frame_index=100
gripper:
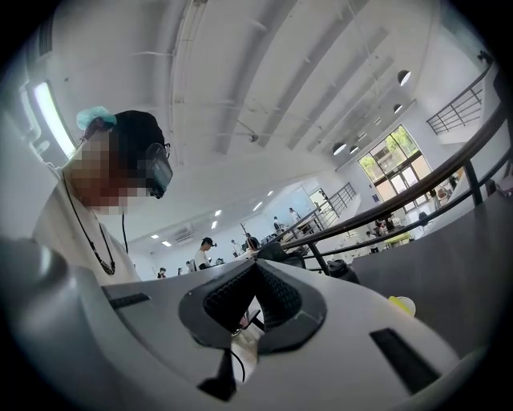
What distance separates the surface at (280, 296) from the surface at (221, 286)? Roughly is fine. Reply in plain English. It comes to 4 centimetres.
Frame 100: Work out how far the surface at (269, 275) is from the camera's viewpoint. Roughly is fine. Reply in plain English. Close to 9 centimetres.
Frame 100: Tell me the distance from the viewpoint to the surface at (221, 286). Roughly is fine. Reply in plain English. The surface at (221, 286) sits about 7 centimetres away.
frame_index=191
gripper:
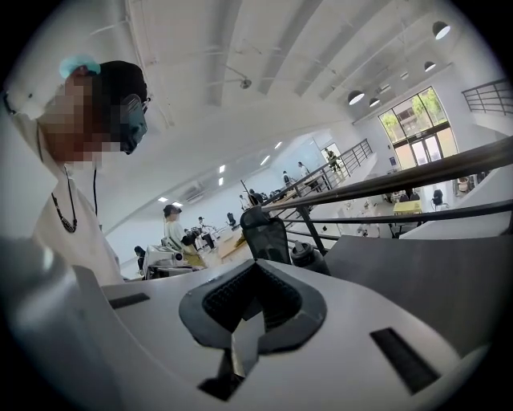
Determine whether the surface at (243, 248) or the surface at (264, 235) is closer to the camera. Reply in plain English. The surface at (264, 235) is nearer the lens.
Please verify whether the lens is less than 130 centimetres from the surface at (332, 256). yes
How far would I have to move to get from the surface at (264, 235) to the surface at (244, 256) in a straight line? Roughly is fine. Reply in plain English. Roughly 48 centimetres in a straight line.
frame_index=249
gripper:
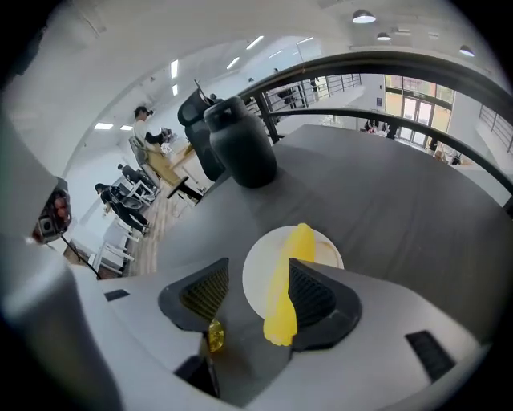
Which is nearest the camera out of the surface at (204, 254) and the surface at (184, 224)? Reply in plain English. The surface at (204, 254) is closer.
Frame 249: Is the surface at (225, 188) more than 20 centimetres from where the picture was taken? yes
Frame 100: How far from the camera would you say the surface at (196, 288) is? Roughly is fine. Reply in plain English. 7 centimetres.
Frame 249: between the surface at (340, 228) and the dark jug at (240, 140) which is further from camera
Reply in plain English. Probably the dark jug at (240, 140).
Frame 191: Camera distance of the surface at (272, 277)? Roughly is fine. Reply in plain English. Approximately 9 centimetres.
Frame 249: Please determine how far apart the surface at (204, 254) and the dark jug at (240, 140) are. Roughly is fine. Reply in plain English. About 27 centimetres apart.
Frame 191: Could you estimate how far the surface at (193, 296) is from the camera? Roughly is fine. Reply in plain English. Roughly 6 centimetres.
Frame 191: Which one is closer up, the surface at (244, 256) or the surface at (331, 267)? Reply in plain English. I'd say the surface at (331, 267).
